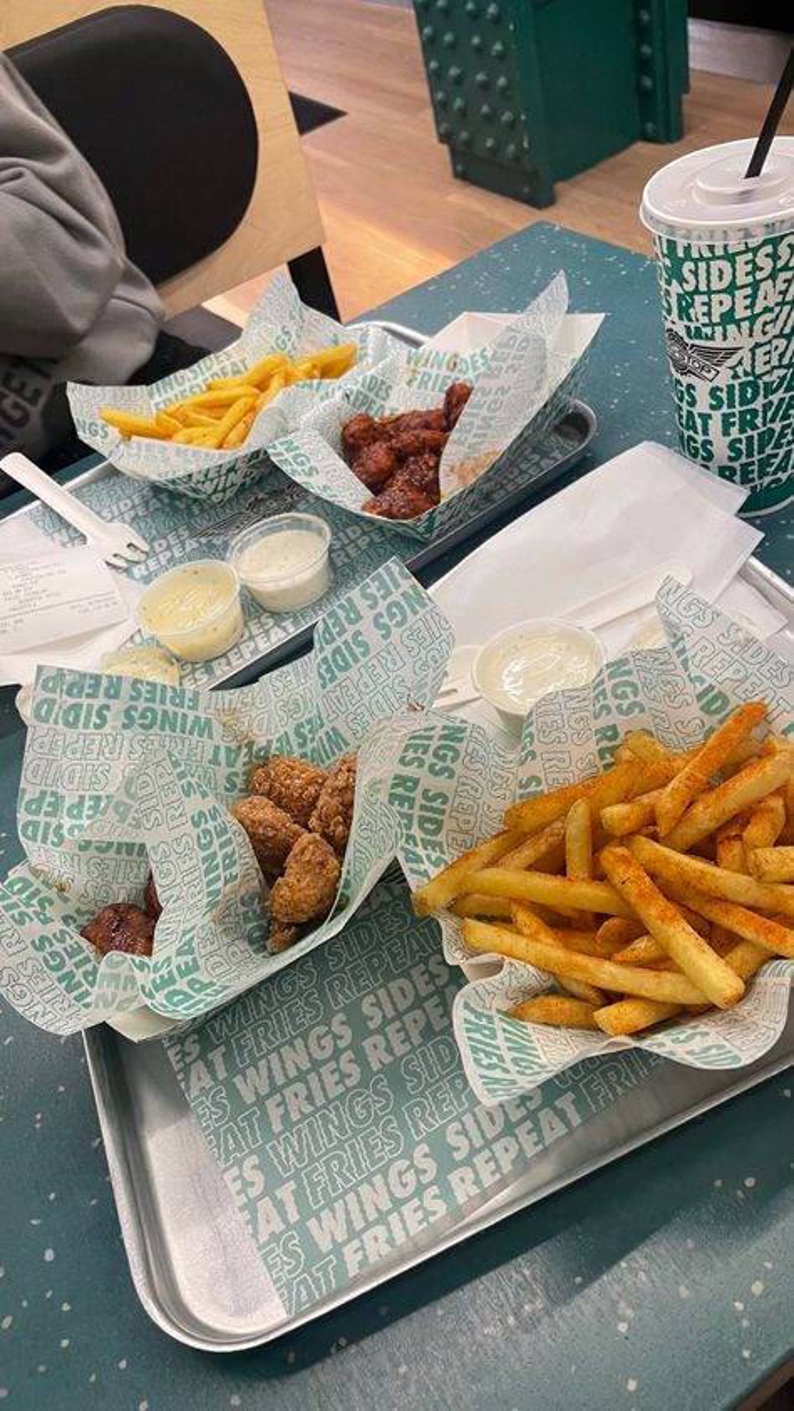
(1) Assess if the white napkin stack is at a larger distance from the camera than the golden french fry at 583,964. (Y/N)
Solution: Y
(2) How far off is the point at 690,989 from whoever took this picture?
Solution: 25.5 inches
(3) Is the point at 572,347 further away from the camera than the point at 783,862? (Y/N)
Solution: Y
